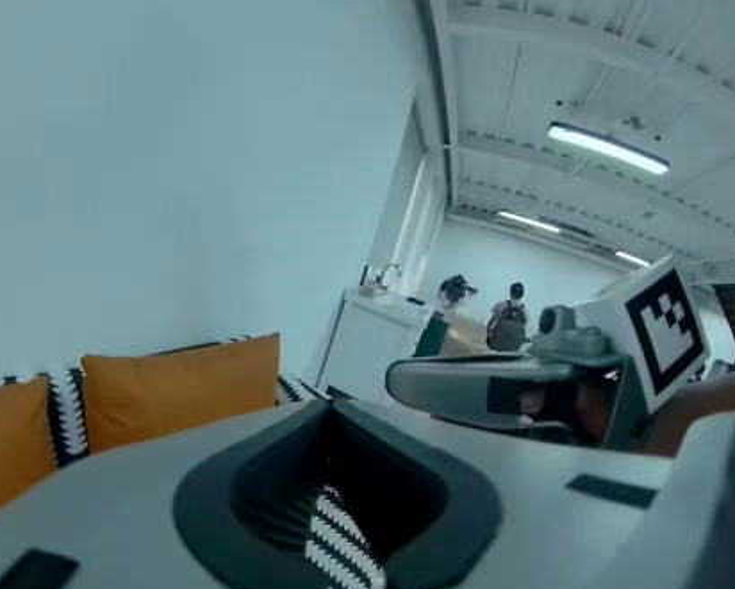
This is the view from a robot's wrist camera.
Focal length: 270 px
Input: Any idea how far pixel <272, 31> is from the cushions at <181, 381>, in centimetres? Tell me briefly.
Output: Measured in 3D, the distance from pixel <272, 31> to the cushions at <181, 381> is 92.2 centimetres.
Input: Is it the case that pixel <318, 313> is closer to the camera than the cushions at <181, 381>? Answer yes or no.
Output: No.
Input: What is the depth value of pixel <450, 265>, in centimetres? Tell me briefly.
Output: In camera coordinates, pixel <450, 265> has a depth of 480.6 centimetres.
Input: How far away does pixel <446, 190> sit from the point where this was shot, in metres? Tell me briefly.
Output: The camera sees pixel <446, 190> at a depth of 4.176 metres.
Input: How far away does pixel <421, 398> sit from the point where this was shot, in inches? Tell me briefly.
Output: Pixel <421, 398> is at a depth of 6.1 inches.
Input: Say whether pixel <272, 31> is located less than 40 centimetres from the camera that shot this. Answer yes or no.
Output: No.
